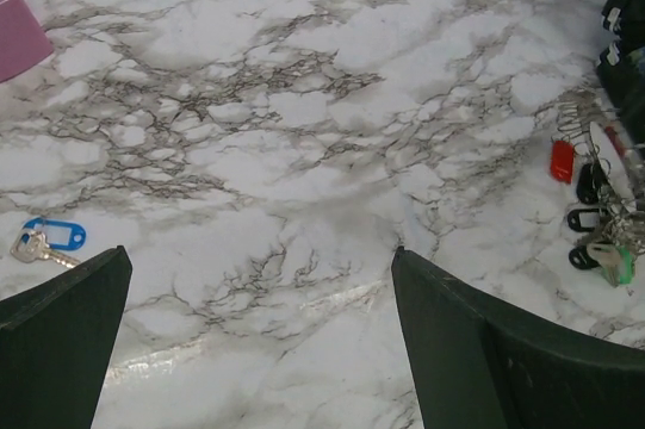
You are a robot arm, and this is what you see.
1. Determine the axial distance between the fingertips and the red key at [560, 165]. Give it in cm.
around 24.1 cm
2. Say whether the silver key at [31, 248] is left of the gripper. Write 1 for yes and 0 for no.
1
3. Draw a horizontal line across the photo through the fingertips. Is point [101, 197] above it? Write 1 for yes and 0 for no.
1
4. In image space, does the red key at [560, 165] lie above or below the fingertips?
above
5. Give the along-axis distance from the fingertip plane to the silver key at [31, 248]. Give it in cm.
around 12.3 cm
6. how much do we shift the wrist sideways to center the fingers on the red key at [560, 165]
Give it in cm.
28.4 cm right
